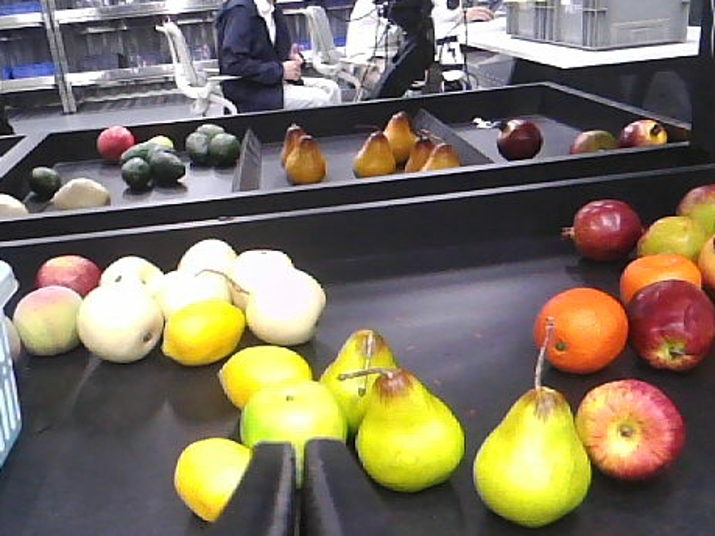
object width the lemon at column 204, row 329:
0.078 m
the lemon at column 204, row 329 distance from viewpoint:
0.761 m
